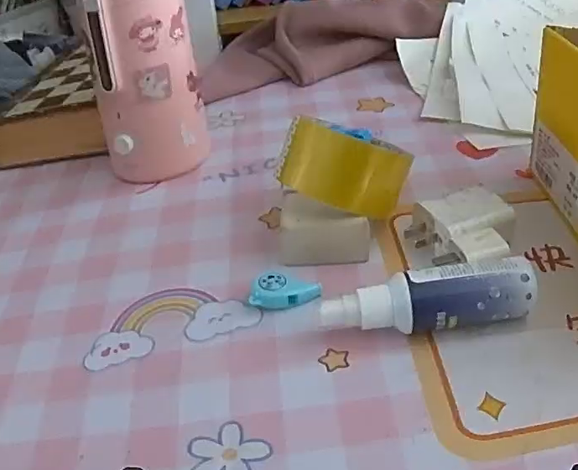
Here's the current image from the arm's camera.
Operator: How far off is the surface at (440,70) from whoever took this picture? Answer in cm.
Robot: 60.9
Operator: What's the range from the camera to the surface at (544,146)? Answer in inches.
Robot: 16.6
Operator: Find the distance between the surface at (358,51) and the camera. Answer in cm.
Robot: 66.1
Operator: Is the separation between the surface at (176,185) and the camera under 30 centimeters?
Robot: No.
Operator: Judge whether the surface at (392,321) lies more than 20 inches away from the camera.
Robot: No.
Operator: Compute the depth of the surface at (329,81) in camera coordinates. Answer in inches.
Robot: 25.4
